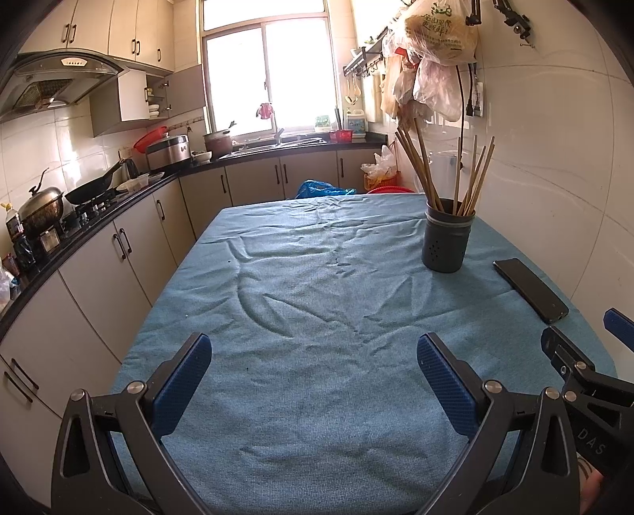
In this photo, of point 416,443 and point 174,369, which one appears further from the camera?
point 416,443

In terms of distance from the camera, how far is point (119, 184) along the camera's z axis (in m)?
1.28

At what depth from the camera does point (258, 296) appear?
1.100 ft

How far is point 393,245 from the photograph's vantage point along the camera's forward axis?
432 millimetres

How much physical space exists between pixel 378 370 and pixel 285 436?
0.366 feet

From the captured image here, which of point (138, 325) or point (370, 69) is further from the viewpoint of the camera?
point (370, 69)

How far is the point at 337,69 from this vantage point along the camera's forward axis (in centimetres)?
152.4

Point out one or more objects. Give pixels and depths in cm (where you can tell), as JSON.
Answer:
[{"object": "black phone", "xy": [531, 290]}, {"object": "rumpled blue cloth", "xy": [317, 317], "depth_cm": 29.7}, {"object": "dark perforated holder", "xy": [447, 242], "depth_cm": 32.3}]

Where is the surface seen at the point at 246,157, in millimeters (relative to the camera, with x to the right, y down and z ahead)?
(-437, -678, 1408)

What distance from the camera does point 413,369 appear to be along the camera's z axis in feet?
0.71

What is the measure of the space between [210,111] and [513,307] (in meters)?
2.31

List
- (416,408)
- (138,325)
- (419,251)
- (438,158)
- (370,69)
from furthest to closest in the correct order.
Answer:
(370,69), (138,325), (438,158), (419,251), (416,408)

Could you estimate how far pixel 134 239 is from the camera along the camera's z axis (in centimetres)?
94.7

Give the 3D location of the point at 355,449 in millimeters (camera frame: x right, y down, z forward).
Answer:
(33, 151, 155)

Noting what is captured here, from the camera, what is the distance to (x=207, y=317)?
306 millimetres

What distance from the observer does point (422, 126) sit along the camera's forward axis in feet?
3.00

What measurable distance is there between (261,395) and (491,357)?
0.831 ft

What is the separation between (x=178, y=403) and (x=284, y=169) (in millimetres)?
1552
